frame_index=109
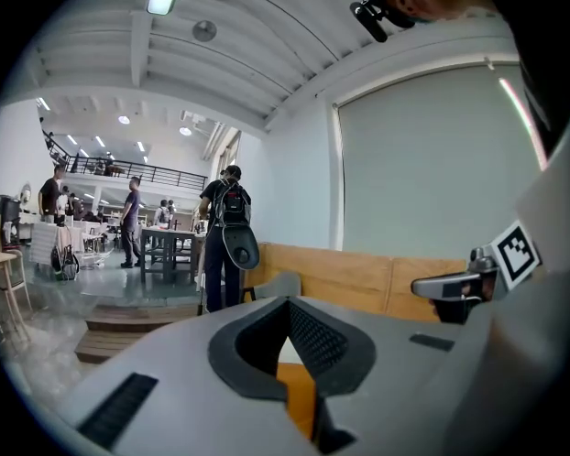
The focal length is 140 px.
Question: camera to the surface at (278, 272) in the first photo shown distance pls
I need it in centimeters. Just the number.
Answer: 133.6

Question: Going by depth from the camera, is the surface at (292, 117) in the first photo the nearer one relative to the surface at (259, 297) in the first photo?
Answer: no

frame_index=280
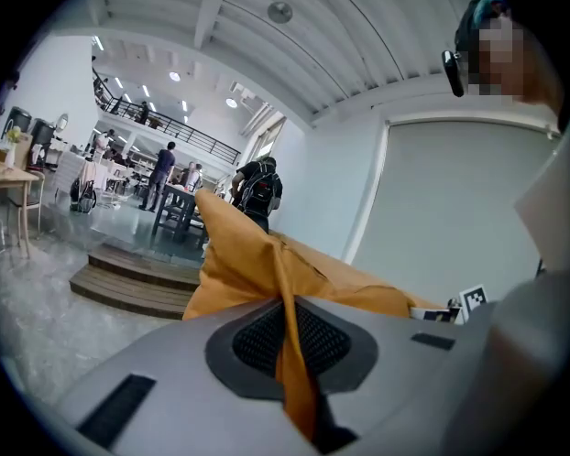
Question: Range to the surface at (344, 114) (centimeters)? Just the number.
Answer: 138.3

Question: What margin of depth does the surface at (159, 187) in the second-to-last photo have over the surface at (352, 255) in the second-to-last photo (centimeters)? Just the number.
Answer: 353.2

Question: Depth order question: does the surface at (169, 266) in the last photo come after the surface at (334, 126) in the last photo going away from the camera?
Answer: no

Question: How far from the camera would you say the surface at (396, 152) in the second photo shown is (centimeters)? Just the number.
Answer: 101.0

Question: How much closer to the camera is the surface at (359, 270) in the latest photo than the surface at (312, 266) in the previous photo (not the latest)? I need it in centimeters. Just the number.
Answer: 21.4

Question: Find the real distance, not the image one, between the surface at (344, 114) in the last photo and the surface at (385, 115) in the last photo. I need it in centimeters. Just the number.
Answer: 52.6

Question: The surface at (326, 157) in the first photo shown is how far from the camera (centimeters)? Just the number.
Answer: 108.6

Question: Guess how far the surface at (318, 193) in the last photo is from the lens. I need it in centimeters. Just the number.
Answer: 139.3

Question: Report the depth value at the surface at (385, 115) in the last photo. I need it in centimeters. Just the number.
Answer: 104.9

